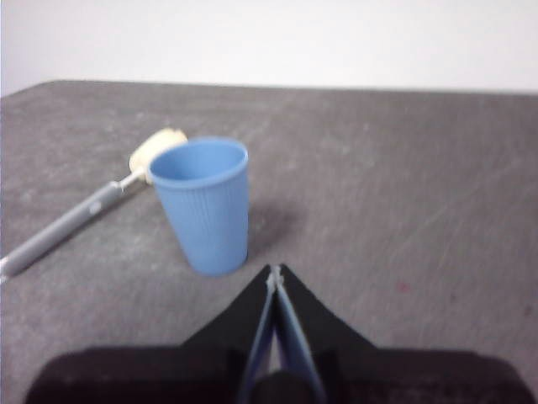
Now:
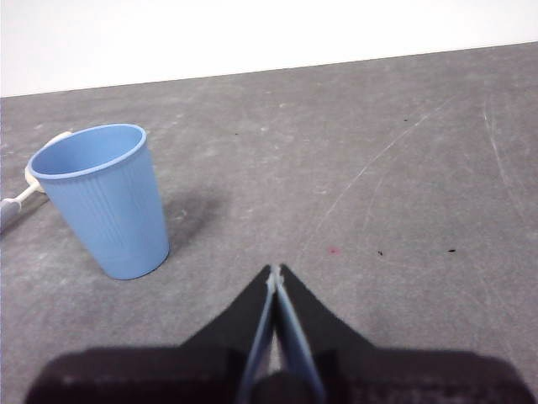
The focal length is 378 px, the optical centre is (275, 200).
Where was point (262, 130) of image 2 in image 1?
[344, 150]
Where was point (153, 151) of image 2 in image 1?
hidden
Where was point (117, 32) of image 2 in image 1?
[220, 37]
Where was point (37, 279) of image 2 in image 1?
[132, 261]
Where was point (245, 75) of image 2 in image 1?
[331, 90]
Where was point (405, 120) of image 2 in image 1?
[494, 163]
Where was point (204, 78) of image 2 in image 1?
[292, 89]
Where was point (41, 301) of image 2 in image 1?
[134, 281]
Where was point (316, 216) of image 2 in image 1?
[390, 249]
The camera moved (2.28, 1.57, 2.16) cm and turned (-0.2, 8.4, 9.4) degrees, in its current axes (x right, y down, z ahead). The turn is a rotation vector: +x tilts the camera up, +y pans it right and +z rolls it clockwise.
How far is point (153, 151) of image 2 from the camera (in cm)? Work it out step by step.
Same point in image 1: hidden, so can't triangulate
Estimated depth ≈ 51.0 cm
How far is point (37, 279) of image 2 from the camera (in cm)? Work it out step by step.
Same point in image 1: (132, 261)
Lens distortion: small
With the camera's turn undone = (132, 261) rotated by (0.2, -8.4, -9.4) degrees = (78, 293)
Disparity in x = 78 - 37 = 41 px
Pixels from centre = 78 - 275 = -197 px
Depth = (focal length × move right - pixels from centre × move ahead) / disparity = (378 × 2.28 - (-197) × 2.16) / 41 = (861.84 - (-425.52)) / 41 = 1287.36 / 41 = 31.4 cm
